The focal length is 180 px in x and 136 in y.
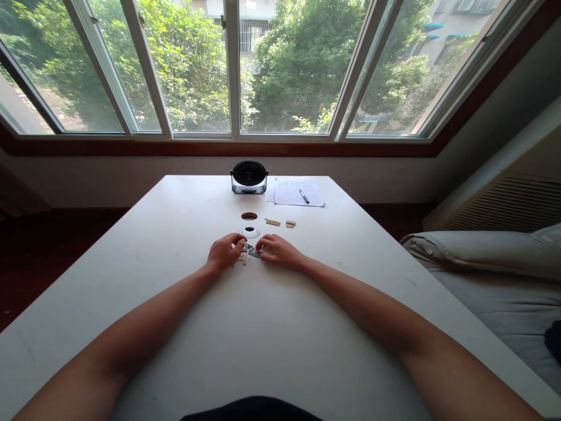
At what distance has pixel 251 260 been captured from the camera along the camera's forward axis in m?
0.484

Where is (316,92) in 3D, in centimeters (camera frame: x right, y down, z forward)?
(143.9, -662.0, 800.0)

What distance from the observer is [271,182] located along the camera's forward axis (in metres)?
0.937

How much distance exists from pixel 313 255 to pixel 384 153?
1.879m

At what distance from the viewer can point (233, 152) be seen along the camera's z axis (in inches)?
67.60

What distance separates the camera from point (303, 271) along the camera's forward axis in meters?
0.422

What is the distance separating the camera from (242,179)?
75.2 centimetres

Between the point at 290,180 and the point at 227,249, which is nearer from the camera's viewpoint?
the point at 227,249

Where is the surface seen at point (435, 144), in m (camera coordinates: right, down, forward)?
(1.231, -0.718, 1.703)

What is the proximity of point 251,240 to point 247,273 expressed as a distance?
0.486ft

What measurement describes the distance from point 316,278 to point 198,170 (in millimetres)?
1359

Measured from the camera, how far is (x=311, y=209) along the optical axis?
0.743m

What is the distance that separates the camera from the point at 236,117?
1.126 m

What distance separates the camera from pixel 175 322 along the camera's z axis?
0.290 m

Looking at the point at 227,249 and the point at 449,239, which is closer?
the point at 227,249

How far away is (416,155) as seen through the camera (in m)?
1.889

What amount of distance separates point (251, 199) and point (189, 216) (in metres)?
0.280

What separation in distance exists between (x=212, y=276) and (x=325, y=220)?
0.451 m

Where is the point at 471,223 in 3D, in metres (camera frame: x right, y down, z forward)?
(1.597, 0.143, 1.840)

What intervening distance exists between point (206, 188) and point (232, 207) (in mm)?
275
